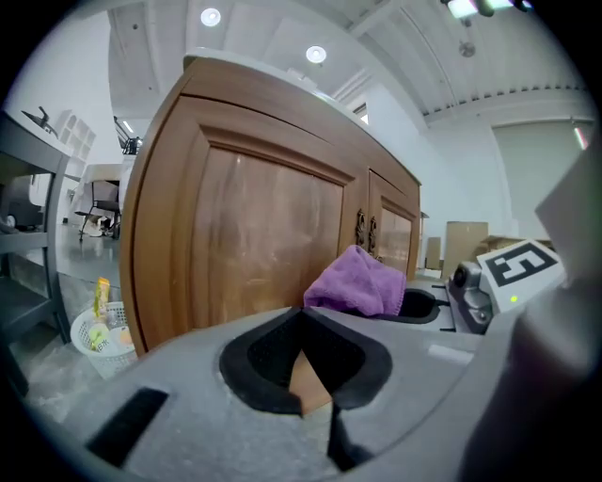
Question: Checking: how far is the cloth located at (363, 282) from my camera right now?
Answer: About 12 cm.

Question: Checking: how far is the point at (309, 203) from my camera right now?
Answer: About 17 cm.

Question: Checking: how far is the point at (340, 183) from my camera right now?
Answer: About 19 cm.

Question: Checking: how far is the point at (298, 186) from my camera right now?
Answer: About 16 cm.

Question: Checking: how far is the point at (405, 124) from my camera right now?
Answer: About 199 cm.

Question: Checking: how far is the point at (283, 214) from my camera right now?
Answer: About 15 cm.

